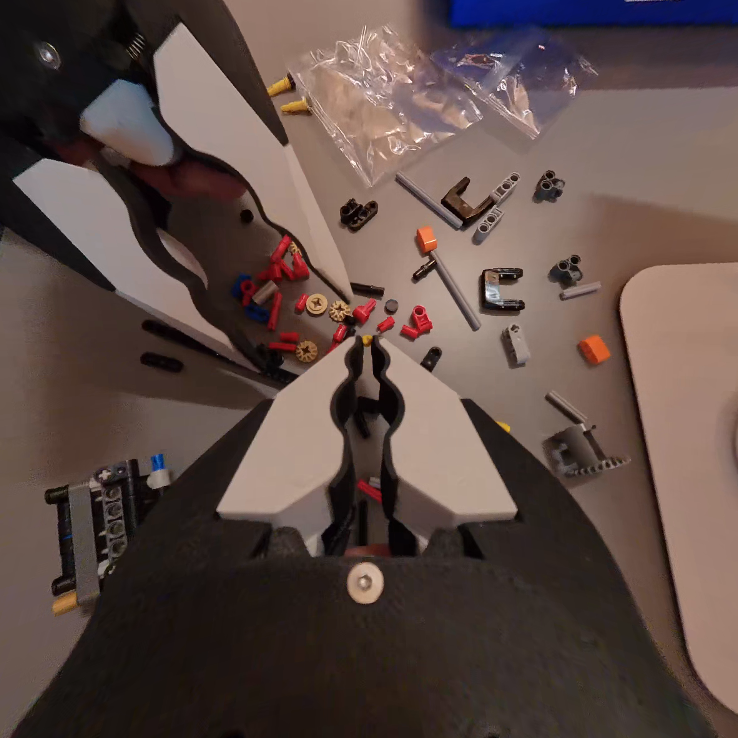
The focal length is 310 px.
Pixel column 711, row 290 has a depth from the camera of 18.3 cm.
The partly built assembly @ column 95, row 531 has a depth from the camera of 15.0 cm.
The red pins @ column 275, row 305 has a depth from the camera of 18.5 cm.
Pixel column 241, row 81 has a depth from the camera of 10.2 cm.
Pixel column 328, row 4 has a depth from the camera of 23.7 cm.
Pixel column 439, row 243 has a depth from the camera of 19.7 cm.
